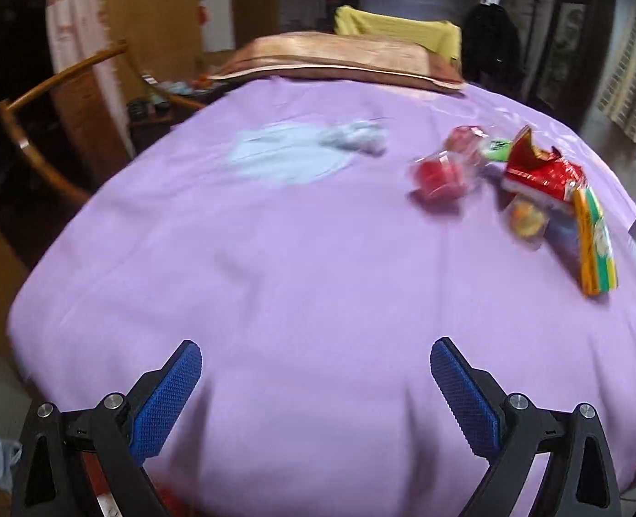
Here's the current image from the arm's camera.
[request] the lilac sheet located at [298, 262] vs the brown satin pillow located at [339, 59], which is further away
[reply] the brown satin pillow
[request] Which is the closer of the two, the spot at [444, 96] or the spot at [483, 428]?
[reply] the spot at [483, 428]
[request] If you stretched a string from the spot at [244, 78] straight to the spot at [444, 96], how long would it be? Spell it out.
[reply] eighteen inches
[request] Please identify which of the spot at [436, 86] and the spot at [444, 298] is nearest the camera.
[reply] the spot at [444, 298]
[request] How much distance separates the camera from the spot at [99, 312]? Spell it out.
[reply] six inches
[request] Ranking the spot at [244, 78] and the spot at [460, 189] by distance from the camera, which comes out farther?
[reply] the spot at [244, 78]
